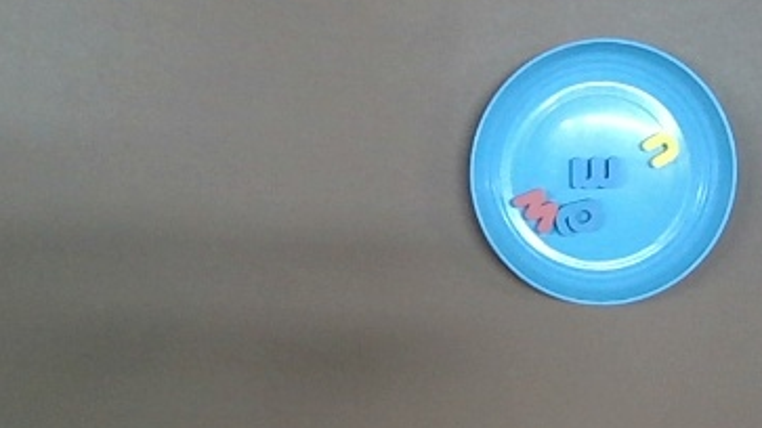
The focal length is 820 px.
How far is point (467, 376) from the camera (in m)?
0.637
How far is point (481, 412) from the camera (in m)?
0.640
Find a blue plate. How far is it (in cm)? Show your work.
Position in the image: (605, 152)
Edges: (471, 172), (735, 172)
Apparent span = 735 − 471 = 264 px
Actual span ≈ 19.6 cm
Distance = focal length × actual span ÷ apparent span = 820 × 19.6 ÷ 264 = 60.9 cm
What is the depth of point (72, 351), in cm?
63.8
